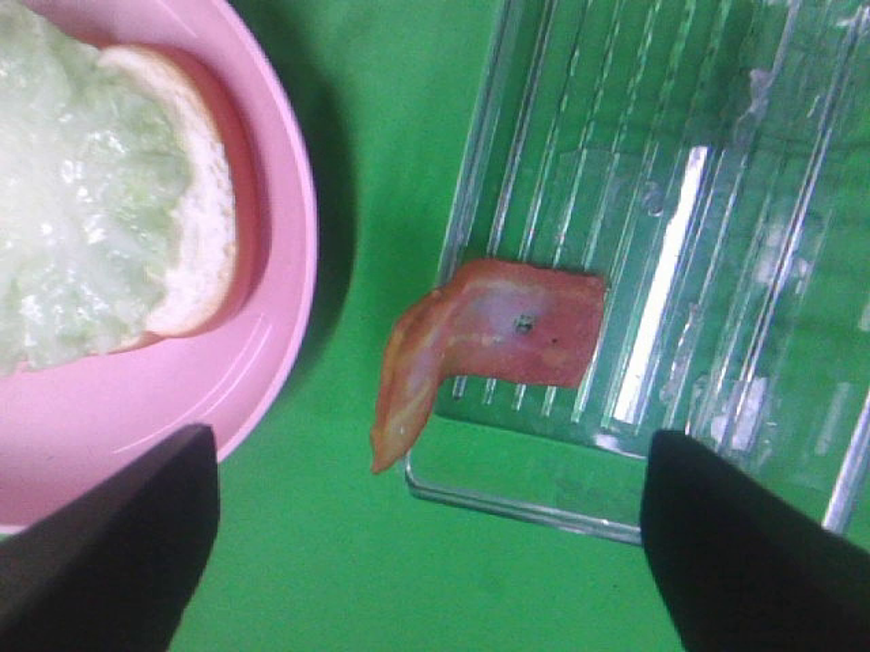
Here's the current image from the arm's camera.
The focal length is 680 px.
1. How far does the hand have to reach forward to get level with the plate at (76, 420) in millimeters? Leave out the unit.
116
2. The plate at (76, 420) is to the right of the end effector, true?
no
